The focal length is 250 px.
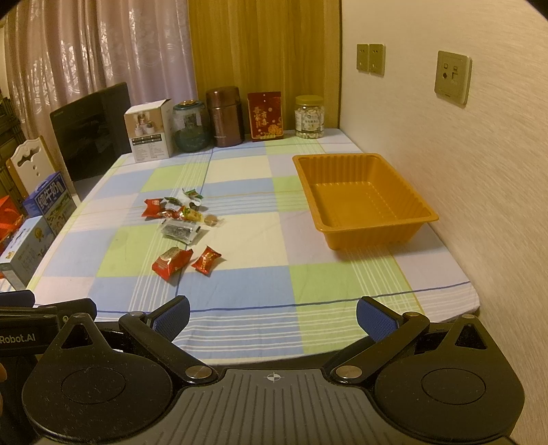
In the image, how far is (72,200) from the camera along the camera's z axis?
3.033 feet

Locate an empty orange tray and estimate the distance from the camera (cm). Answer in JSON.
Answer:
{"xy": [363, 202], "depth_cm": 51.8}

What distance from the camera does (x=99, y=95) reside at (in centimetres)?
73.2

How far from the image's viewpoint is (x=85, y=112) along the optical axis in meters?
0.759

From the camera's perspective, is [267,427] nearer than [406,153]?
Yes

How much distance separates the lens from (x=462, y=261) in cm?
35.8

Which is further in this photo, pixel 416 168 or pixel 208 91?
pixel 208 91

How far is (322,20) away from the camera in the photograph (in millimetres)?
623

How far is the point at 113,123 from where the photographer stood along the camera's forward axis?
848 mm

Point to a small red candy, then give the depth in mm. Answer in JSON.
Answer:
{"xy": [206, 259], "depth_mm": 393}

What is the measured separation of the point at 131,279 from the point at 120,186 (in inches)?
16.10

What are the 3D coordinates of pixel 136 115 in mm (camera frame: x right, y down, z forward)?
(-433, -385, 661)

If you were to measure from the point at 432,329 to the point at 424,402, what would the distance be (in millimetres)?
43

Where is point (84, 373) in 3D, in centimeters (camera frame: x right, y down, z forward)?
(-4.8, 3.5, 4.5)

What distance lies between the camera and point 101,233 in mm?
486

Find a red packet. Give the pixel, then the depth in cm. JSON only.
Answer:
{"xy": [171, 262], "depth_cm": 38.0}

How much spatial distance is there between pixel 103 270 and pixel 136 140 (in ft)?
1.683

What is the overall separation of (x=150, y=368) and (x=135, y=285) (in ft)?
1.244

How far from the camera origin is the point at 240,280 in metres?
0.378

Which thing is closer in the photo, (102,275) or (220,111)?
(102,275)
